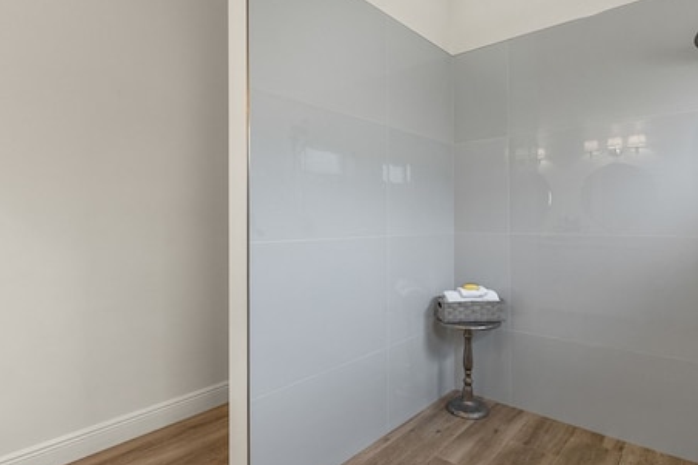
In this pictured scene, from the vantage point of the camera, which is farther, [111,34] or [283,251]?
[111,34]

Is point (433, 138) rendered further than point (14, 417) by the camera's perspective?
Yes

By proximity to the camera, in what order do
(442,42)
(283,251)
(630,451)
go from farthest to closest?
1. (442,42)
2. (630,451)
3. (283,251)

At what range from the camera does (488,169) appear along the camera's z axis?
86.6 inches

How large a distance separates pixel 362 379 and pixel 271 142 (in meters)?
1.06

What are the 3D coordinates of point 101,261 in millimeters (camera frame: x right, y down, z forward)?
(-1092, 127, 1850)

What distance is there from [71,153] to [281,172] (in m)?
0.99

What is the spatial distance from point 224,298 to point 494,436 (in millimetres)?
1522

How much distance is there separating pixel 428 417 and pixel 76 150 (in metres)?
2.03

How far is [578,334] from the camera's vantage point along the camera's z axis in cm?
194

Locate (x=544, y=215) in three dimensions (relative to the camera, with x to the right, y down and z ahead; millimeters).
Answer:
(963, -86, 2022)

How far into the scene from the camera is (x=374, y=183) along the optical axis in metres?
1.81

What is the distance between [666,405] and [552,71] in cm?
156

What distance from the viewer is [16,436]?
1629mm

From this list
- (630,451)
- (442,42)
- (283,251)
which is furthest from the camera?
(442,42)

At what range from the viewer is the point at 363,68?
1.75m

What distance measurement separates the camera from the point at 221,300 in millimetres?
2310

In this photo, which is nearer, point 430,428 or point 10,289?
point 10,289

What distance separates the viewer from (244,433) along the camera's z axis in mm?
1385

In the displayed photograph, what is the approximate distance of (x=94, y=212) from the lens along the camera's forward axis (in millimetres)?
1822

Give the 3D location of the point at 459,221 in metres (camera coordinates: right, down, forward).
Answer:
(0.63, -0.06, 2.33)

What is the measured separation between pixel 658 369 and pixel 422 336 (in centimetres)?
101

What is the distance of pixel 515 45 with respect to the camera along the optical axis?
2094mm
